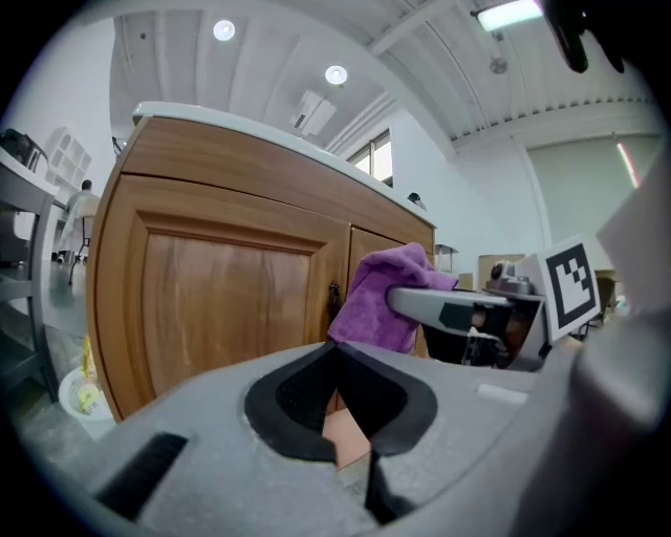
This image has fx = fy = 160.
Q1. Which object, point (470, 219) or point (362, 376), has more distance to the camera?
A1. Point (470, 219)

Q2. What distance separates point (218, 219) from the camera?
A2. 12.7 centimetres

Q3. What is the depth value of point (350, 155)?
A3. 469.2 centimetres

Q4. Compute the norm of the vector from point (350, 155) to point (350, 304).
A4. 587.6 centimetres

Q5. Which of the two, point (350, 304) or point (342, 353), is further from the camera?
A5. Point (350, 304)

